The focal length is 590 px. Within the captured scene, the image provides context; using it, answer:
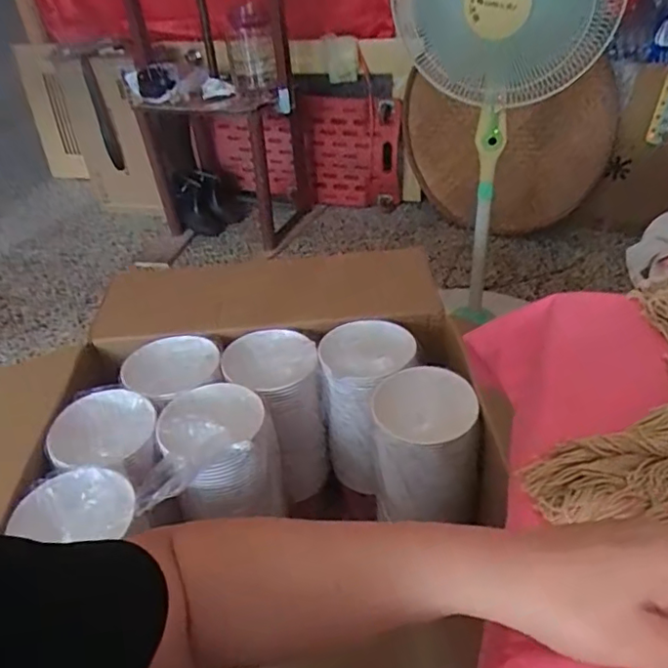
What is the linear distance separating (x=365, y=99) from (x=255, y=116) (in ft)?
1.689

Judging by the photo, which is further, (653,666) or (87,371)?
(87,371)

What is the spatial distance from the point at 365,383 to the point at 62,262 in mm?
1763

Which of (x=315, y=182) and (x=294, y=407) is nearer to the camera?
(x=294, y=407)

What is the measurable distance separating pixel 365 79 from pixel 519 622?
7.831 ft

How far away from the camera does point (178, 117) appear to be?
224.2cm

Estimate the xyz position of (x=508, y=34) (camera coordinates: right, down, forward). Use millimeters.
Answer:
(360, -618, 1223)

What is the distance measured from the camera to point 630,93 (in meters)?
1.965

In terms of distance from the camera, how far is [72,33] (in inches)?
93.03

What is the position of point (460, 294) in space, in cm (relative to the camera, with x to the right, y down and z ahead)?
(40.1, -12.5, 187.8)

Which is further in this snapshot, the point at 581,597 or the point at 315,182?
the point at 315,182

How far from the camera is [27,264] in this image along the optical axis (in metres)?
2.339

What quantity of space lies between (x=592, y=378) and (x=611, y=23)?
96.0 centimetres

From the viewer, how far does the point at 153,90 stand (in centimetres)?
206.2

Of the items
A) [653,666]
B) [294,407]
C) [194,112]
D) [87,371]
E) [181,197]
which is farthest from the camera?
[181,197]

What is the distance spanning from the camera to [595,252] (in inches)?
82.44

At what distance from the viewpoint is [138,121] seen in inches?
84.15

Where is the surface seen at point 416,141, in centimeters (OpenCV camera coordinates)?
(34.0, -79.4, 244.1)

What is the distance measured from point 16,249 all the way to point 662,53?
243.1 cm

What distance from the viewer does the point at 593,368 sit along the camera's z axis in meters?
0.498

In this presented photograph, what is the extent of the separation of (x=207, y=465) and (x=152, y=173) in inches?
71.26

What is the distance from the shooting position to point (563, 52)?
1206 millimetres

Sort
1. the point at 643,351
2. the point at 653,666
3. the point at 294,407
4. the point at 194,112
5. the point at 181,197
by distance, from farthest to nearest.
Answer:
the point at 181,197 > the point at 194,112 > the point at 294,407 > the point at 643,351 > the point at 653,666
